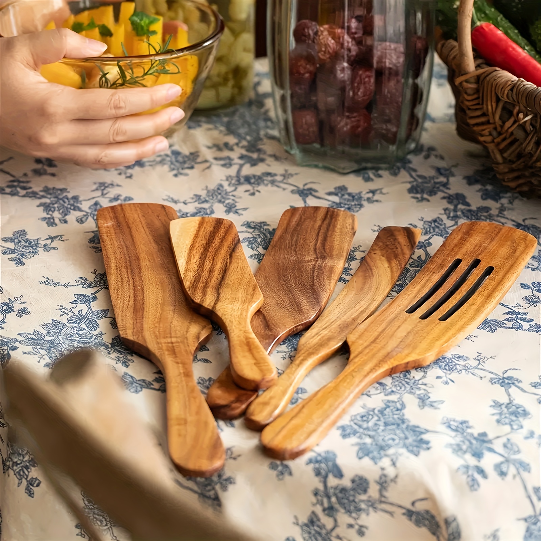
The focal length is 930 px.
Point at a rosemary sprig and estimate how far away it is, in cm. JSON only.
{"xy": [146, 71], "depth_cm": 77.0}
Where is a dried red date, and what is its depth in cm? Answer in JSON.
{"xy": [360, 88], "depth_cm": 78.9}
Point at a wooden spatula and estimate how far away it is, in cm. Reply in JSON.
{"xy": [413, 328], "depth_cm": 60.8}
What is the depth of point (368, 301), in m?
0.641
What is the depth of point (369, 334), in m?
0.601
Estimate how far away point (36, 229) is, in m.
0.758
